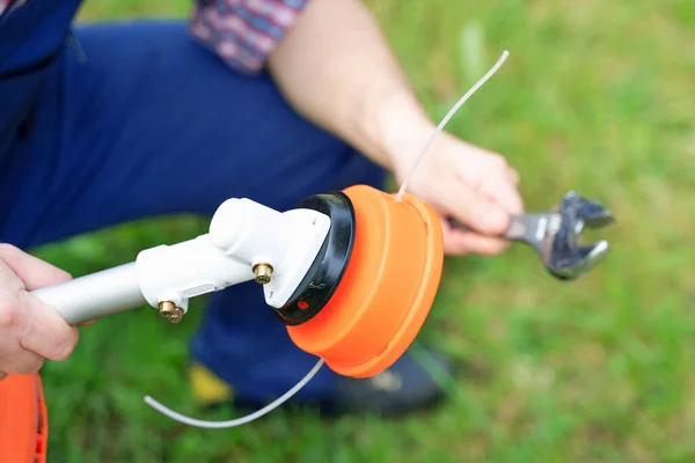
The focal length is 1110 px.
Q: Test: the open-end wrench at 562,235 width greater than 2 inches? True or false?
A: true
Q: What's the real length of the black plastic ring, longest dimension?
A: 3 inches
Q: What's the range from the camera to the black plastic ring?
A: 27 inches
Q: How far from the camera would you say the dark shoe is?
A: 47 inches
